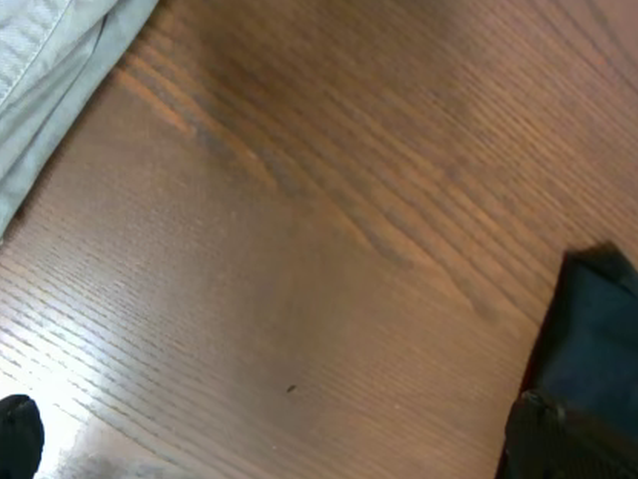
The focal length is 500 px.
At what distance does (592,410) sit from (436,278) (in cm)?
16.9

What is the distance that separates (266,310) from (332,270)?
5.0 centimetres

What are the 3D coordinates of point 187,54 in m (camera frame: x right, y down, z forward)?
(-0.078, -0.109, 0.288)

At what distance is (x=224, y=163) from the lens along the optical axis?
11.77 inches

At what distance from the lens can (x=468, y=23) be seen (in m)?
0.338

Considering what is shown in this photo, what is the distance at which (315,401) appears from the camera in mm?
329

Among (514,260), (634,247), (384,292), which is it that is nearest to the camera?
(384,292)

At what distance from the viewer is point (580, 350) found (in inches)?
15.04

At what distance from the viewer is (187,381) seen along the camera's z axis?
0.303 meters

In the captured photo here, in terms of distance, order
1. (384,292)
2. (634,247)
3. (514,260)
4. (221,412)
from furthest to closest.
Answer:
(634,247)
(514,260)
(384,292)
(221,412)

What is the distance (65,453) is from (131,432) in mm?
40

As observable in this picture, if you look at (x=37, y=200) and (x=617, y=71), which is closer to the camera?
(x=37, y=200)

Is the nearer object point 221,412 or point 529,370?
point 221,412

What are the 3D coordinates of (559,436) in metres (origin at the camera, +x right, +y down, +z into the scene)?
(0.039, 0.032, 0.084)

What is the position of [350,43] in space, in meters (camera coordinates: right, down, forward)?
(0.019, -0.123, 0.316)

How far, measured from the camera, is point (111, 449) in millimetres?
293

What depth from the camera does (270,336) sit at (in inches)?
12.45

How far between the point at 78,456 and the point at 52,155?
18.0cm

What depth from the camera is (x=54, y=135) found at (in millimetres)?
243

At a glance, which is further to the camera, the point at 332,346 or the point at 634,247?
the point at 634,247

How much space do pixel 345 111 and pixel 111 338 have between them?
20.1 cm

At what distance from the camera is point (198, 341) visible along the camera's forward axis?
0.303m

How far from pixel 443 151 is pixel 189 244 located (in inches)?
7.01
